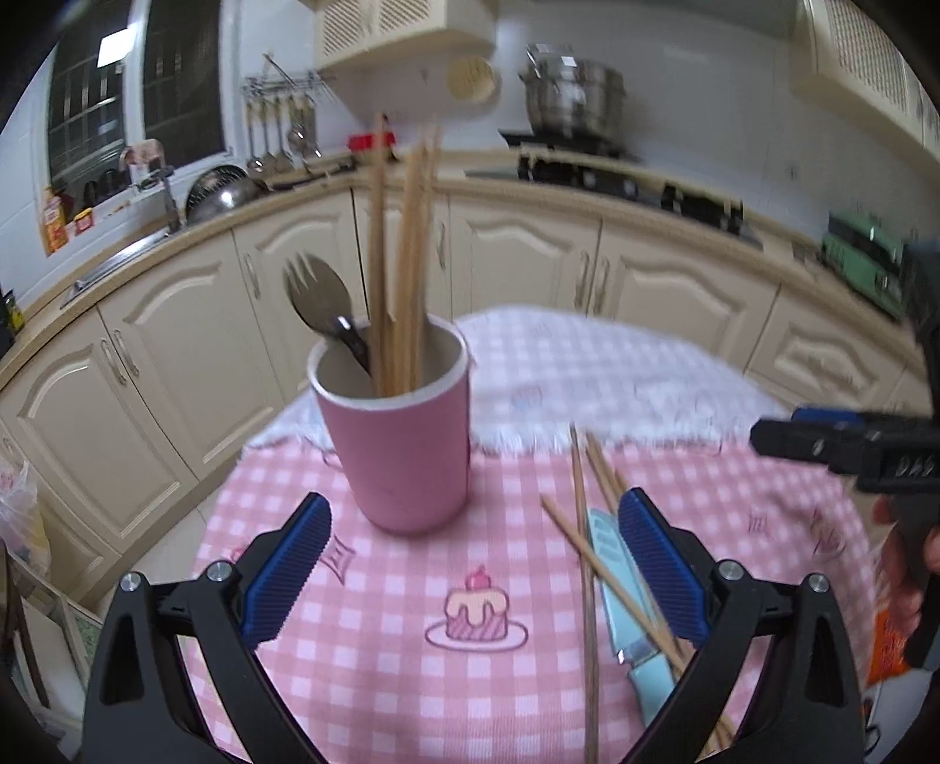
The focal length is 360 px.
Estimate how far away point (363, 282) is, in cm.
123.2
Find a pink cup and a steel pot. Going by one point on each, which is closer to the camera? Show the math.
Pink cup: at (403, 449), depth ≈ 16.3 cm
Steel pot: at (573, 96), depth ≈ 66.3 cm
Comparison: 16.3 < 66.3
Answer: pink cup
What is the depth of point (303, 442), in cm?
26.5
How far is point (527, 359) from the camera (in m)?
0.34
